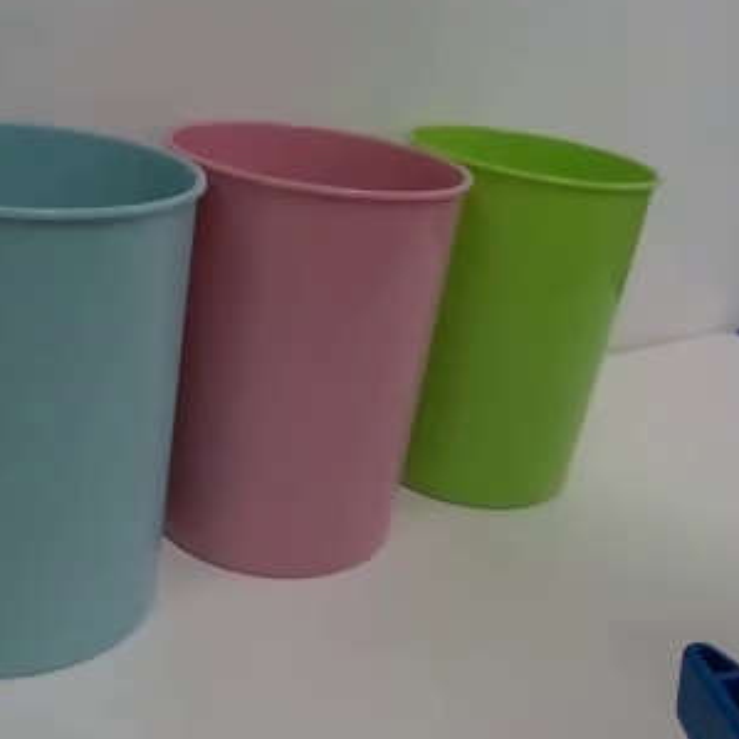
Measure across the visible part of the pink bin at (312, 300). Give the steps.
True size ≈ 26.5 cm
Edge pixels: (316, 575), (319, 130)
Apparent size = √((319 - 316)² + (575 - 130)²) = 445 px
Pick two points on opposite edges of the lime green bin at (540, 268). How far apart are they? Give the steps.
True size ≈ 26.1 cm
Edge pixels: (527, 506), (535, 138)
Apparent size = √((535 - 527)² + (506 - 138)²) = 368 px
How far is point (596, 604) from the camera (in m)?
0.563
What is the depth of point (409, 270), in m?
0.482
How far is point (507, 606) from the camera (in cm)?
54.8
